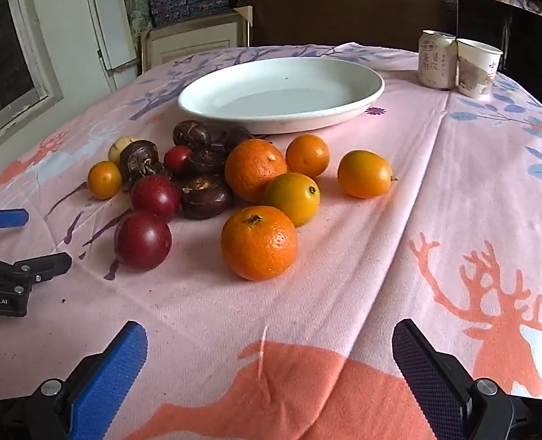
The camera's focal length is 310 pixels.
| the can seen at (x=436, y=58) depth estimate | 36.3 cm. |
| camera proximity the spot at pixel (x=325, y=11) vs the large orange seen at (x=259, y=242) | The large orange seen at (x=259, y=242). |
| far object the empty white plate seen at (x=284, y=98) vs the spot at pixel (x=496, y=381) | The empty white plate seen at (x=284, y=98). |
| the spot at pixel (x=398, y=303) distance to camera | 15.0 cm. |
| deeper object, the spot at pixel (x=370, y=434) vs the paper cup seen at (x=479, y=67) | The paper cup seen at (x=479, y=67). |
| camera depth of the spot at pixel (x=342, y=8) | 98.9 cm. |
